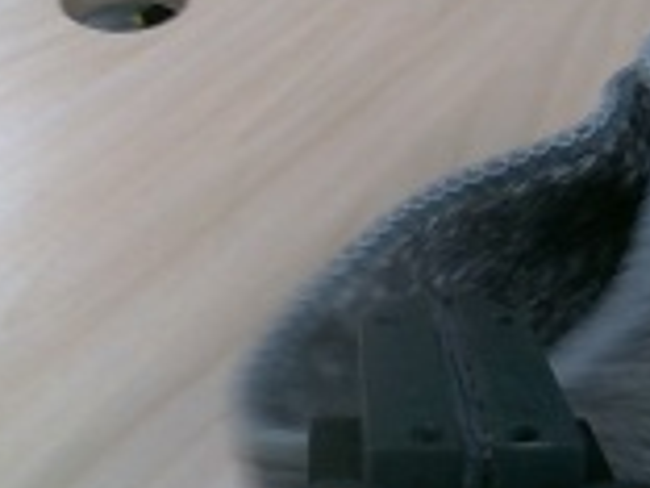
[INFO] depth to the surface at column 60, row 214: 28.1cm
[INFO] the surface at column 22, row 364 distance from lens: 24.2cm
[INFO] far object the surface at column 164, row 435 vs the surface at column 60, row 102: the surface at column 60, row 102
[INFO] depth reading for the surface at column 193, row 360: 24.6cm
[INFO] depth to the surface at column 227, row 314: 25.7cm
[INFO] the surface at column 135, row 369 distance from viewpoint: 24.3cm
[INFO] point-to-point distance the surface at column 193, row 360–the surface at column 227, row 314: 1.8cm
